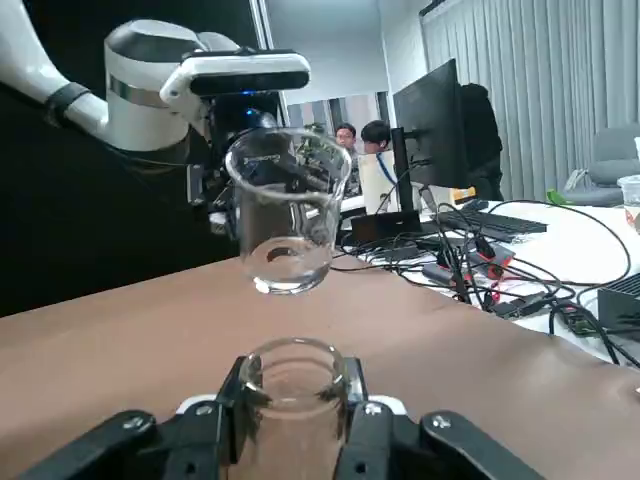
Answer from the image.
(1) how far apart the conical flask located at column 295, row 431 and the surface at column 39, row 85
Measure in centimetres. Leave out the unit.
Solution: 47.8
(2) how far apart the surface at column 72, row 203 and the surface at column 568, row 92
Measure in centimetres. Leave out the unit.
Solution: 396.3
(3) how far apart the surface at column 67, row 379 and the surface at column 511, row 315
Measure in centimetres. Leave out the unit.
Solution: 72.0
(4) how far apart the surface at column 29, row 465 and the surface at column 21, row 156
Measure in centimetres. Leave out the unit.
Solution: 100.4
(5) farther from camera: the conical flask located at column 295, row 431 or the surface at column 67, row 379?
Solution: surface at column 67, row 379
(6) Work out whether the surface at column 72, row 203 or the surface at column 568, row 92 is the more distant one.
Solution: surface at column 568, row 92
(7) Say whether the surface at column 29, row 465 is located less than 30 cm from the camera that shot this. (yes/no)
Solution: no
